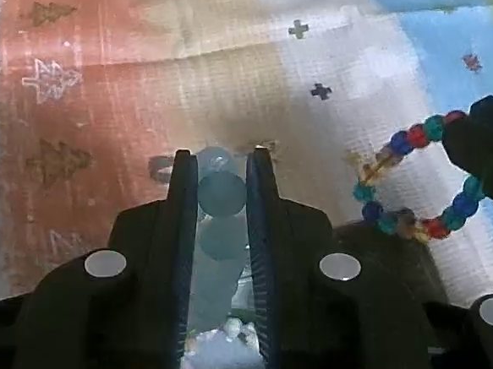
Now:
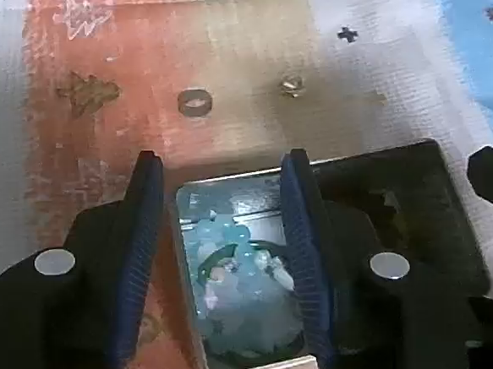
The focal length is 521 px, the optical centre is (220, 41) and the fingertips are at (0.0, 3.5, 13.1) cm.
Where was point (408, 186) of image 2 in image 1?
[384, 251]
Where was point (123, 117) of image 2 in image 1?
[95, 186]
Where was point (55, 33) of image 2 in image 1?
[24, 97]
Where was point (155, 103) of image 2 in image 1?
[127, 171]
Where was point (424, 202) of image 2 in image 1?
[398, 264]
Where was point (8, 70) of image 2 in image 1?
out of view
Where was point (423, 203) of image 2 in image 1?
[397, 265]
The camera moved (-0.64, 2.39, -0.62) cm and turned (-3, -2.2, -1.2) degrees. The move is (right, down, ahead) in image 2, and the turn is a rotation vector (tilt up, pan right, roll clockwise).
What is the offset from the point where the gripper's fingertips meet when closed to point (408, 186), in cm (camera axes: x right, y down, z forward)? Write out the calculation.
In image 1: (384, 251)
Lens distortion: too large to triangulate
Estimated depth ≈ 26.7 cm
Right of the camera ≈ 10.4 cm
Down from the camera ≈ 8.0 cm
From the fingertips = (right, down, depth) - fingertips = (10.4, 8.0, 26.7) - (0.0, 3.5, 13.1) = (10.4, 4.5, 13.6) cm
Is that point where the fingertips would close? no
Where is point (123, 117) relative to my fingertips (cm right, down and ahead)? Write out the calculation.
In image 1: (95, 186)
Lens distortion: too large to triangulate
Estimated depth ≈ 31.3 cm
Right of the camera ≈ -5.9 cm
Down from the camera ≈ 4.7 cm
From the fingertips = (right, down, depth) - fingertips = (-5.9, 4.7, 31.3) - (0.0, 3.5, 13.1) = (-5.9, 1.2, 18.2) cm
Is that point where the fingertips would close? no
